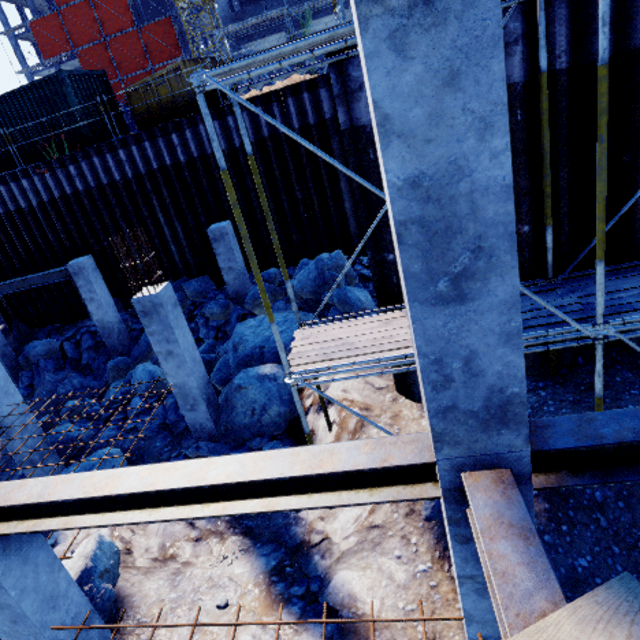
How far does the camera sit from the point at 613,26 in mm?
5620

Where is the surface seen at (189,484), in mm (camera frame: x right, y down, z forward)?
(-1107, 1380, 3645)

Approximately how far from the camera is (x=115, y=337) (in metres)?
14.8

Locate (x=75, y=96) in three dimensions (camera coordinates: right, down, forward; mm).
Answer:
(-8681, -7936, 14712)

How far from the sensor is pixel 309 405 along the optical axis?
928cm

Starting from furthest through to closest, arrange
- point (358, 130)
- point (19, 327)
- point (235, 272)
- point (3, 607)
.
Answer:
point (19, 327) → point (235, 272) → point (358, 130) → point (3, 607)

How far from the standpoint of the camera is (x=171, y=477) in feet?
12.4

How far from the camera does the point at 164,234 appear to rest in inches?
614

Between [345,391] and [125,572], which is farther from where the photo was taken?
[345,391]

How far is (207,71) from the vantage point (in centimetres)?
455

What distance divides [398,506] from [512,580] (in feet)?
14.8

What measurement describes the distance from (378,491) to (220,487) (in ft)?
4.42

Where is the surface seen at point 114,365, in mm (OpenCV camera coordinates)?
(-6775, 1491, 13934)

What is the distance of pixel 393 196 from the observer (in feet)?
7.62

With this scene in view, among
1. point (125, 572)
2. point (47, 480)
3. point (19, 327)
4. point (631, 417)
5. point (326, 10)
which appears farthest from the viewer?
point (326, 10)

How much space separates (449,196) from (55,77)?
17.3 meters

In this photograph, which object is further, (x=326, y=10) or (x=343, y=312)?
(x=326, y=10)

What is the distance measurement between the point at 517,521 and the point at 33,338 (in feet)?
64.3

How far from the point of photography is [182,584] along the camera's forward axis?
703 centimetres

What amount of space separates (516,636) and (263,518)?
6473mm

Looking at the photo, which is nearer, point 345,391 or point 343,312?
point 345,391

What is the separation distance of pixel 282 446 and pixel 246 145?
5.80 m

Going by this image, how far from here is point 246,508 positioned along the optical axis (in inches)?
148
